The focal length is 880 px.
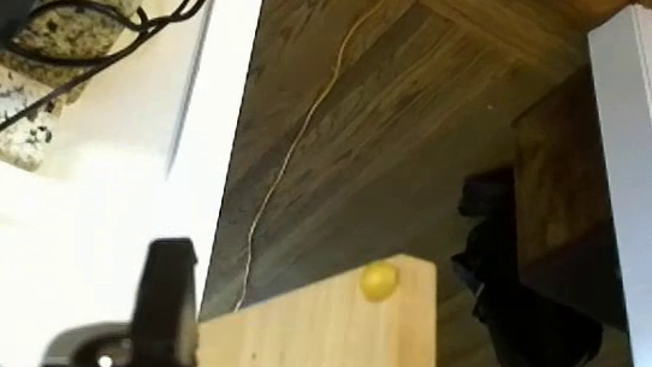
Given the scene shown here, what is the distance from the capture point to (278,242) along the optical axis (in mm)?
2774

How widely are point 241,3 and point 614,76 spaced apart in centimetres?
100.6

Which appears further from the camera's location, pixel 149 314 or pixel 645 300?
pixel 645 300

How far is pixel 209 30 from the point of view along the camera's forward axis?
1150mm

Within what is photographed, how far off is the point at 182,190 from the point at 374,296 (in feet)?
2.592

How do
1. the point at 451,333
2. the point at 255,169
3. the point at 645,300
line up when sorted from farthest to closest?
the point at 451,333, the point at 255,169, the point at 645,300

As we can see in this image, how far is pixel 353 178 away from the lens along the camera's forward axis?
8.194 feet

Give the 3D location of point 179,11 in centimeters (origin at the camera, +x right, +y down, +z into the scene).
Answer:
(-16.1, -18.9, 96.2)

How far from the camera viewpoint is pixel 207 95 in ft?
3.567

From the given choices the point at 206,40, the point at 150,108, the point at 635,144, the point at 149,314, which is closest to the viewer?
the point at 149,314

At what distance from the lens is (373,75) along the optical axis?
2.169m

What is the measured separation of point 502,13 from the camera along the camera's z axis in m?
1.997

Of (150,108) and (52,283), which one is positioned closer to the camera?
(52,283)

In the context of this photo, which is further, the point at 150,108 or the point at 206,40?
the point at 206,40

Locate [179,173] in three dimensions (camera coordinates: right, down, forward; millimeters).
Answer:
(-168, -11, 1002)

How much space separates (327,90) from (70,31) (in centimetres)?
137.3

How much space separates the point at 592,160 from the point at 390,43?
527mm

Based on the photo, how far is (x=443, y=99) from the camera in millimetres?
2222

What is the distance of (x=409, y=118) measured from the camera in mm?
2285

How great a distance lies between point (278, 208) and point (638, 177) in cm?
116.5

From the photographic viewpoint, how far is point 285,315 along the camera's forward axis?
0.799ft

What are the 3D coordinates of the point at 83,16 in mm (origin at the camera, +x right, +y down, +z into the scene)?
(-240, -165, 860)

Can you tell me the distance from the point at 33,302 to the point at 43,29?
27.3 cm
